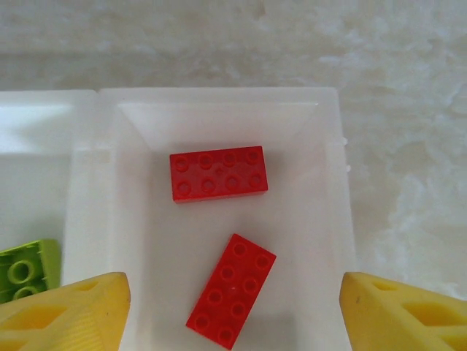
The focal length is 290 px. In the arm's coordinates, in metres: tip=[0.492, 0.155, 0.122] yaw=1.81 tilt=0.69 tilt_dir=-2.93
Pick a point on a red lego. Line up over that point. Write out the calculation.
Red lego: at (217, 317)
Spot straight below the gripper: (230, 268)
Gap right in the picture ≈ -0.008 m
Gap up in the picture ≈ -0.029 m
Picture right, in the arm's axes = (cos(yaw), sin(yaw)) = (cos(1.81), sin(1.81)) = (-0.237, 0.972)
Picture up, in the arm's axes = (-sin(yaw), cos(yaw)) = (-0.972, -0.237)
Move = gap right × picture right + gap up × picture up = -0.008 × (-0.237, 0.972) + (-0.029) × (-0.972, -0.237) = (0.030, -0.001) m
Target = tip + move = (0.492, 0.155) + (0.030, -0.001) = (0.522, 0.154) m
Distance to move = √(0.030² + (-0.001)²) = 0.030 m
Lined up before moving (within 0.02 m)? 0.030 ≥ 0.02, so no
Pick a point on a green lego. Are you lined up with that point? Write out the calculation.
Green lego: at (30, 266)
Spot straight below the gripper: (230, 268)
Gap right in the picture ≈ -0.121 m
Gap up in the picture ≈ 0.002 m
Picture right, in the arm's axes = (cos(yaw), sin(yaw)) = (cos(1.81), sin(1.81)) = (-0.237, 0.972)
Picture up, in the arm's axes = (-sin(yaw), cos(yaw)) = (-0.972, -0.237)
Move = gap right × picture right + gap up × picture up = -0.121 × (-0.237, 0.972) + 0.002 × (-0.972, -0.237) = (0.027, -0.118) m
Target = tip + move = (0.492, 0.155) + (0.027, -0.118) = (0.519, 0.037) m
Distance to move = √(0.027² + (-0.118)²) = 0.121 m
Lined up (within 0.02 m)? 0.121 ≥ 0.02, so no
